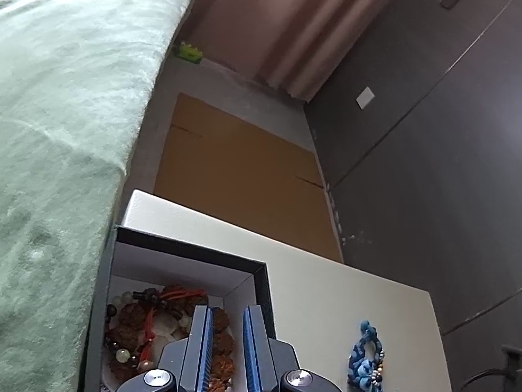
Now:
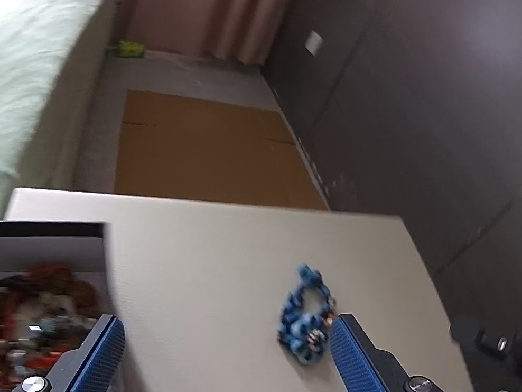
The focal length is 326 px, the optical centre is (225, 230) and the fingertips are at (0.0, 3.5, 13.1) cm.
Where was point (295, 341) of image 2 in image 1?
[362, 378]
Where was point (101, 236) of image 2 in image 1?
[253, 273]
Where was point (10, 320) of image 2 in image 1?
[149, 336]
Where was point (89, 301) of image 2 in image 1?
[222, 327]
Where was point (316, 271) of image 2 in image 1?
[373, 327]
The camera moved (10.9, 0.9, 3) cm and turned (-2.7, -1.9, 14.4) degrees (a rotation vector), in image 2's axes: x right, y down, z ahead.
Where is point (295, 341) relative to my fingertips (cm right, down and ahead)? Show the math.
In image 1: (362, 378)
Lens distortion: too large to triangulate
Depth by eye ~ 22.9 cm
Right of the camera ~ 5.2 cm
Down from the camera ~ 8.2 cm
From the fingertips = (right, down, depth) - fingertips = (5.2, 8.2, 22.9) - (0.0, 3.5, 13.1) = (5.2, 4.7, 9.8) cm
Is that point where the fingertips would close? no
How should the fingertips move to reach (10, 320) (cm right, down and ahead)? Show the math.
In image 1: (149, 336)
Lens distortion: too large to triangulate
Depth by eye ~ 16.4 cm
Right of the camera ~ -13.3 cm
Down from the camera ~ 5.5 cm
From the fingertips = (right, down, depth) - fingertips = (-13.3, 5.5, 16.4) - (0.0, 3.5, 13.1) = (-13.3, 2.0, 3.3) cm
Is that point where the fingertips would close? no
